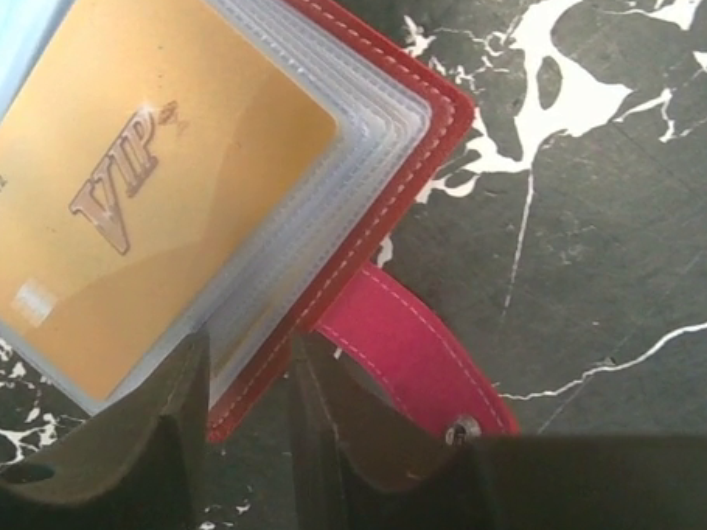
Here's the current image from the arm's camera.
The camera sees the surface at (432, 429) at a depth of 15 cm.
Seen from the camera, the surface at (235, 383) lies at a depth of 15 cm.
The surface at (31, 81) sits 13 cm from the camera.
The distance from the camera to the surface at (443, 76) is 14 cm.
